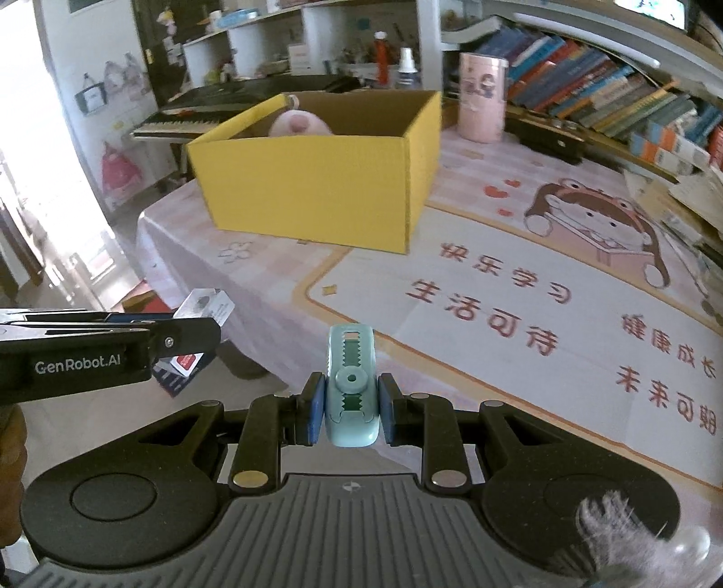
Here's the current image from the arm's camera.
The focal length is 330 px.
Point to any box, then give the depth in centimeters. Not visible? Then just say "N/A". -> 326,181, 29.4 centimeters
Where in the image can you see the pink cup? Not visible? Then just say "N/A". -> 482,97
